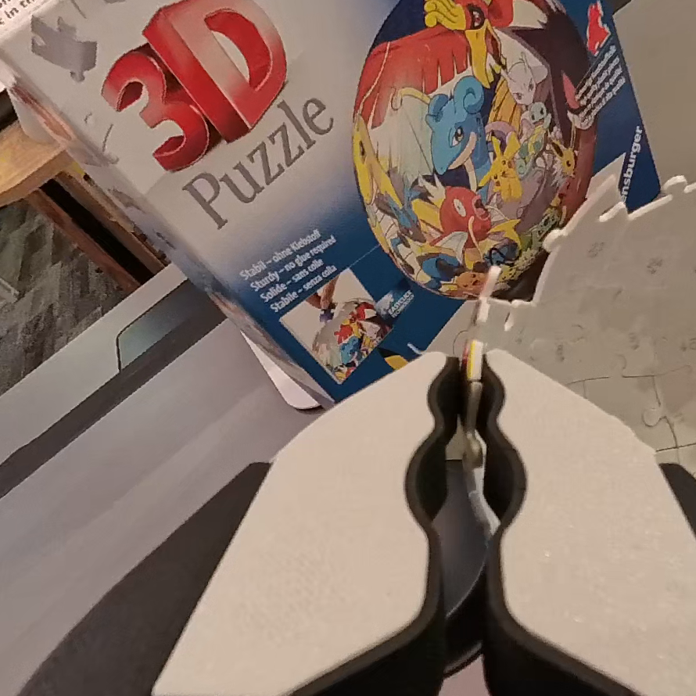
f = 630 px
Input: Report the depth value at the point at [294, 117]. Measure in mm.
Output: 213 millimeters
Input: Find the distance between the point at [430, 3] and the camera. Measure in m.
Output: 0.222 meters
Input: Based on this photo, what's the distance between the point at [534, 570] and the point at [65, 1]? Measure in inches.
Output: 7.0 inches
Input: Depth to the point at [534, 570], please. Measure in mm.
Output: 71 millimeters
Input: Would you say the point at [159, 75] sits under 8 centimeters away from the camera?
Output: no
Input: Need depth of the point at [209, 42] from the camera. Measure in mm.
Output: 197 millimeters
